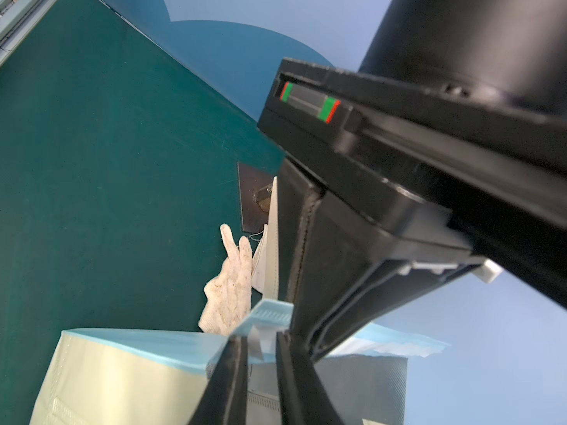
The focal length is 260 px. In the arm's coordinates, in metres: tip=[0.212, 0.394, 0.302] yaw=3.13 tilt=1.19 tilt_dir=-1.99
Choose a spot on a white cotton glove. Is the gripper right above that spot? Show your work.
White cotton glove: at (228, 289)
Going straight down, the gripper lands at: (251, 354)
Gap right in the picture ~ 0.199 m (as if seen from straight overhead; perspective puts the point's pixel left of the landing spot)
Gap up in the picture ~ 0.110 m
Picture right, in the arm's axes = (cos(yaw), sin(yaw)) = (cos(3.13), sin(3.13)) = (-1.000, 0.012)
Picture up, in the arm's axes = (-sin(yaw), cos(yaw)) = (-0.012, -1.000)
Move = gap right * picture right + gap up * picture up = 0.199 * (-1.000, 0.012) + 0.110 * (-0.012, -1.000) = (-0.200, -0.108) m
Target = tip + move = (0.212, 0.394) + (-0.200, -0.108) = (0.012, 0.286) m
Length of the move = sqrt((-0.200)**2 + (-0.108)**2) = 0.227 m
Lined up (within 0.02 m)? 0.227 >= 0.02, so no
